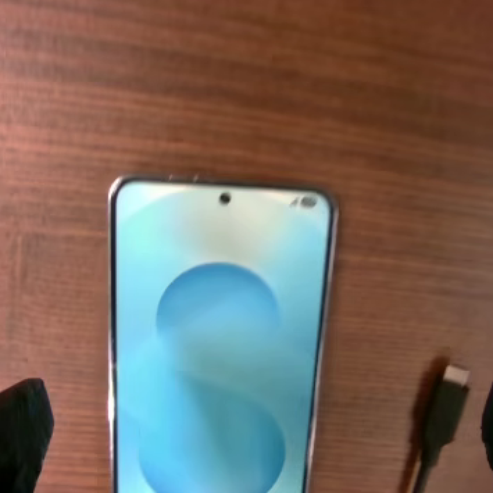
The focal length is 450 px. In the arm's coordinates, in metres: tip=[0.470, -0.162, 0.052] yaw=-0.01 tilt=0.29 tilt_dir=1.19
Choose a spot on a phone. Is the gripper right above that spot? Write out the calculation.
Phone: pixel (224, 245)
Spot straight below the gripper: (252, 317)
Gap right in the picture: about -0.009 m
Gap up in the picture: about 0.025 m
Picture right, in the arm's axes = (cos(yaw), sin(yaw)) = (cos(-0.01), sin(-0.01)) = (1.000, -0.010)
Picture up, in the arm's axes = (-sin(yaw), cos(yaw)) = (0.010, 1.000)
Move = gap right * picture right + gap up * picture up = -0.009 * (1.000, -0.010) + 0.025 * (0.010, 1.000) = (-0.009, 0.025) m
Target = tip + move = (0.470, -0.162) + (-0.009, 0.025) = (0.461, -0.137) m
Distance to move = sqrt((-0.009)^2 + 0.025^2) = 0.027 m
Lined up (within 0.02 m)? 0.027 >= 0.02, so no
